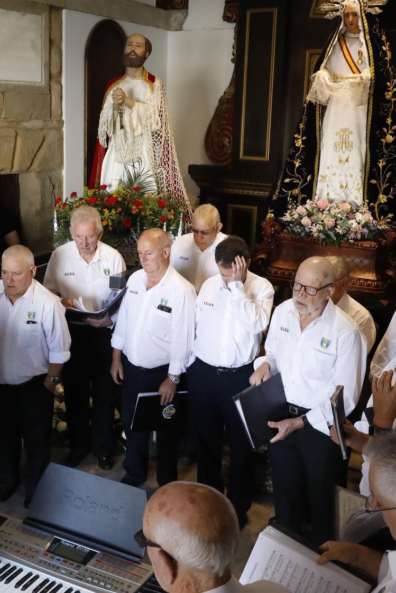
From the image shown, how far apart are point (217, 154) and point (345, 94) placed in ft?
9.28

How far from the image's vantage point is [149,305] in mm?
4634

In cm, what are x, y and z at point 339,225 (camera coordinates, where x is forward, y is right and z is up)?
(712, 138, 70)

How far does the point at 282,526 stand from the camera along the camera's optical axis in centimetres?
242

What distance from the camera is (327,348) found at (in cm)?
377

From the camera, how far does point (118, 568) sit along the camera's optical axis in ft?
8.82

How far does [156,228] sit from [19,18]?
3.82 m

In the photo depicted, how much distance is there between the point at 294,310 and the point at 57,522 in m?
1.75

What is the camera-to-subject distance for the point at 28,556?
2751 millimetres

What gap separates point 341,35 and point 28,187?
3660 mm

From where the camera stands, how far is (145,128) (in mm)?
6837

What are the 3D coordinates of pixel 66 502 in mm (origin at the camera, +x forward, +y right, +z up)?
(2845, -519, -810)

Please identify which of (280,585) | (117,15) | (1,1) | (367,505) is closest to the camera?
(280,585)

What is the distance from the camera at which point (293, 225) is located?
746cm

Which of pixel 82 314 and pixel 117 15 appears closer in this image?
pixel 82 314

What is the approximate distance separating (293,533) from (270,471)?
2409mm

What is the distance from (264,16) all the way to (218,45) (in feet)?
3.39

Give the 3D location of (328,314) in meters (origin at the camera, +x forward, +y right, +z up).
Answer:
(3.81, 0.68, -0.09)

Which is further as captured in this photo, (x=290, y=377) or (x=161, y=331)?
(x=161, y=331)

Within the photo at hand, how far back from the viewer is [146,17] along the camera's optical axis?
31.1 ft

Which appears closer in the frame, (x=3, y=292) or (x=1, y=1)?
(x=3, y=292)

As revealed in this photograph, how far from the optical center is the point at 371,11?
24.1 ft

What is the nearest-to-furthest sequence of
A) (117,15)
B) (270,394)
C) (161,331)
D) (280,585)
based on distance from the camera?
(280,585) < (270,394) < (161,331) < (117,15)
